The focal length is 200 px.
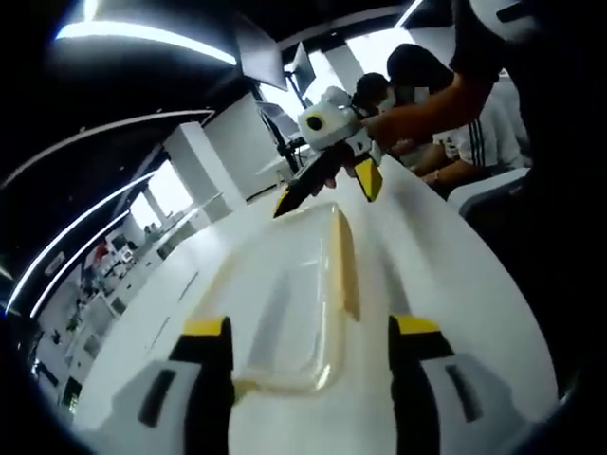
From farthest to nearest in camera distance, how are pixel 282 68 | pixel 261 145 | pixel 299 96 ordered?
pixel 261 145 > pixel 299 96 > pixel 282 68

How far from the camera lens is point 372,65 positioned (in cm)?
336.9

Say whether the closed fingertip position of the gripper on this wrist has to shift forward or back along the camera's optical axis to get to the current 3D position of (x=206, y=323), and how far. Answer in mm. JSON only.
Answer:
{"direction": "back", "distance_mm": 35}

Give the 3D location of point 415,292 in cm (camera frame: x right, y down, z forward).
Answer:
(10.2, 6.2, 15.9)

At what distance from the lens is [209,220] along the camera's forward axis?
3017 mm

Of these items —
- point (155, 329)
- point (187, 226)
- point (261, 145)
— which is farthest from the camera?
point (261, 145)

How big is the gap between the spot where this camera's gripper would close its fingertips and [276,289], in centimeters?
15.3

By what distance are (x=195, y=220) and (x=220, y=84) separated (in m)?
2.868

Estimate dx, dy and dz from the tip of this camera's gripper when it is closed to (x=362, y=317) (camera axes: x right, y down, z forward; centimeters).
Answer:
(5.5, 3.5, 4.4)

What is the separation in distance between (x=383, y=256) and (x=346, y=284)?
4.84 inches

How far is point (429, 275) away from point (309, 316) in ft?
0.431

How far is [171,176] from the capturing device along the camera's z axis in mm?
4418

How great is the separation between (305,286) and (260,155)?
191.24 inches

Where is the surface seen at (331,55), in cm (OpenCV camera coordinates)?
(57.9, -402.7, 338.7)

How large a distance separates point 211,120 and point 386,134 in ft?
17.739

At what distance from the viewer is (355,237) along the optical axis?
28.3 centimetres

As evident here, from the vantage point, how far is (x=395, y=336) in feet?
0.253

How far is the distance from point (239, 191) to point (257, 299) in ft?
15.436

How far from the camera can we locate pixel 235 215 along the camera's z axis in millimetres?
822

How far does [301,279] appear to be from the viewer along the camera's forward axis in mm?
261

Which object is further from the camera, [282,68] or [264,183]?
[264,183]

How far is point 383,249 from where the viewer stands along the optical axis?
231 millimetres

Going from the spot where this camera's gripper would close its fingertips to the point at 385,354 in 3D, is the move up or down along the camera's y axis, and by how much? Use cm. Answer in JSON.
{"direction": "down", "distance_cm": 5.1}

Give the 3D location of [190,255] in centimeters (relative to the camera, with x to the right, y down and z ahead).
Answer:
(-44.9, 11.2, 66.9)

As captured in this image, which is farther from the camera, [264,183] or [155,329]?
[264,183]

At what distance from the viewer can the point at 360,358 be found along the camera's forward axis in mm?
133

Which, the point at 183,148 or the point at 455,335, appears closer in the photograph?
the point at 455,335
